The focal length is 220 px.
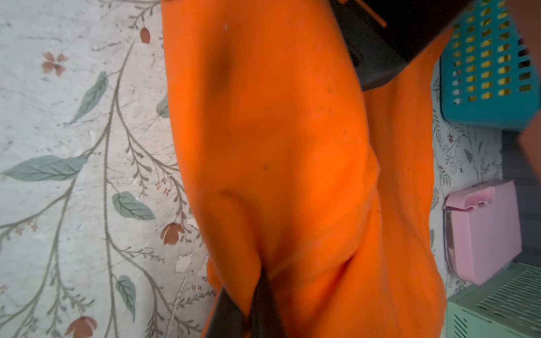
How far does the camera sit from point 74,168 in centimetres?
10.6

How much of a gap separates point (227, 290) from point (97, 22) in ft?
0.453

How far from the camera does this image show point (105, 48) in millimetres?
109

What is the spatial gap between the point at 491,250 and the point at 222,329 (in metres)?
0.412

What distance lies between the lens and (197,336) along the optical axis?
0.147 metres

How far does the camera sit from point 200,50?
0.327 feet

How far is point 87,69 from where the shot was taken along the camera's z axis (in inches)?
4.14

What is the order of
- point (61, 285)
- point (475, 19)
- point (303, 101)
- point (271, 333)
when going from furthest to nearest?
1. point (475, 19)
2. point (61, 285)
3. point (303, 101)
4. point (271, 333)

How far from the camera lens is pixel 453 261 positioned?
12.04 inches

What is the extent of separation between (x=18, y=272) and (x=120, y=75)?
102 millimetres

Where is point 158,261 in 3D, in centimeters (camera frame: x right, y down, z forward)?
(-6.8, 5.2, 13.1)

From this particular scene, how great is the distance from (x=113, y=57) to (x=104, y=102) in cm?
2.4

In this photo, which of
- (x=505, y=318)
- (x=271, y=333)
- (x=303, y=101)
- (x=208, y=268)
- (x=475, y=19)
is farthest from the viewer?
(x=505, y=318)

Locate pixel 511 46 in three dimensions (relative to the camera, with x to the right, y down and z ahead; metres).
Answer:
(0.230, -0.110, 0.230)

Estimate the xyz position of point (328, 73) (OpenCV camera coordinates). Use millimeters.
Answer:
(22, -34, 85)

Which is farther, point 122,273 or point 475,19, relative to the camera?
point 475,19

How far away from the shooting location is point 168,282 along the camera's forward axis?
0.444 feet

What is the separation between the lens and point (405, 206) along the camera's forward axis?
0.228 meters

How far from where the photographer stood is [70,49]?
101mm

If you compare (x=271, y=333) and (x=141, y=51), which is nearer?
(x=271, y=333)

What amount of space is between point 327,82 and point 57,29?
0.133m

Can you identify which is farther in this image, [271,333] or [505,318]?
[505,318]

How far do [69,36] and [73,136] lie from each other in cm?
4.7
